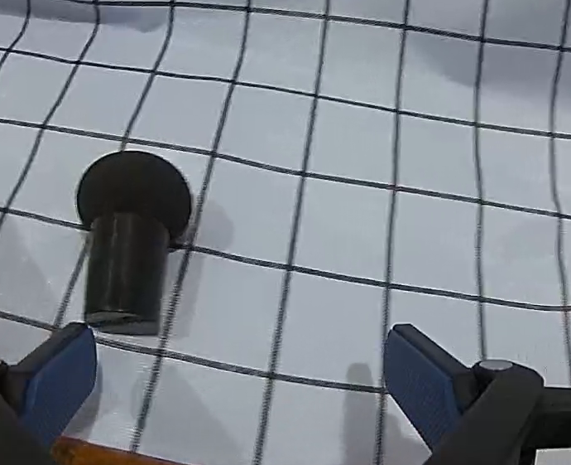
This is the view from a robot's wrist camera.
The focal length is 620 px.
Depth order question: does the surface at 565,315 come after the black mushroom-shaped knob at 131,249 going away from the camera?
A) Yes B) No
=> A
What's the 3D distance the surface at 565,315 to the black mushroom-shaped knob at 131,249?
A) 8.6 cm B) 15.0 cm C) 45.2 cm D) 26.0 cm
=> B
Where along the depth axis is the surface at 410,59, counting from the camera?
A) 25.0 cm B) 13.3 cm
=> A
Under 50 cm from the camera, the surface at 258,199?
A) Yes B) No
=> A
